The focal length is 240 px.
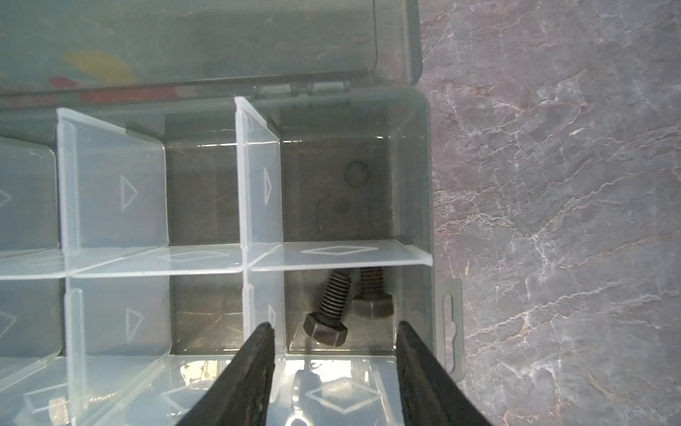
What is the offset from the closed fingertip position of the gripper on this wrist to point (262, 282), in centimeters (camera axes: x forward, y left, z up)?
(1.3, 3.2, 1.8)

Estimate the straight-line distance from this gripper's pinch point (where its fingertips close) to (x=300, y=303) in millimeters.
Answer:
57

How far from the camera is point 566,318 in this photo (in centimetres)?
14.2

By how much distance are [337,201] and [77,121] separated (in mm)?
123

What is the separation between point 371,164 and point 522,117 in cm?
9.5

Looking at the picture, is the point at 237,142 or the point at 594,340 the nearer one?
the point at 237,142

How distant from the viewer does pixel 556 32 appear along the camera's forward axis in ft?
0.468

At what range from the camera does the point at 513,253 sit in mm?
144

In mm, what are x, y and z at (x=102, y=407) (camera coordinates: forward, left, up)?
(106, 103, -84)

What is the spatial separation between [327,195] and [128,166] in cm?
10.6

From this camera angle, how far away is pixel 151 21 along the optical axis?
0.504 ft

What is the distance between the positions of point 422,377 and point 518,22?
18.8 cm

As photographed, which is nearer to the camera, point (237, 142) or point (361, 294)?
point (237, 142)

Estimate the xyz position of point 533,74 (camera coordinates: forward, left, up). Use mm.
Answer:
(143, -119, 73)

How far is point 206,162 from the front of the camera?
0.491 ft

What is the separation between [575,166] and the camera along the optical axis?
5.60 inches

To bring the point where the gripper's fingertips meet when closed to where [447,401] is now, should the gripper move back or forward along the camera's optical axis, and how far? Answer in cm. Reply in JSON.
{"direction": "back", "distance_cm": 3.4}

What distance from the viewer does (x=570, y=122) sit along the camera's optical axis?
0.142 m

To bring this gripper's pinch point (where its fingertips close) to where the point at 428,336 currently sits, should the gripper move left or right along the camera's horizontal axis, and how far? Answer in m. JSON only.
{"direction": "right", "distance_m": 0.040}

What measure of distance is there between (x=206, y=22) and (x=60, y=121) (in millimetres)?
101

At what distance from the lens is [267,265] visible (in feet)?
0.311

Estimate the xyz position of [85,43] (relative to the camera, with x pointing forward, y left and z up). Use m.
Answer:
(0.156, 0.163, 0.098)

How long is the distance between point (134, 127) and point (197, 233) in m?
0.063

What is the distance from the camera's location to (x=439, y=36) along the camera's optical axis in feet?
0.479
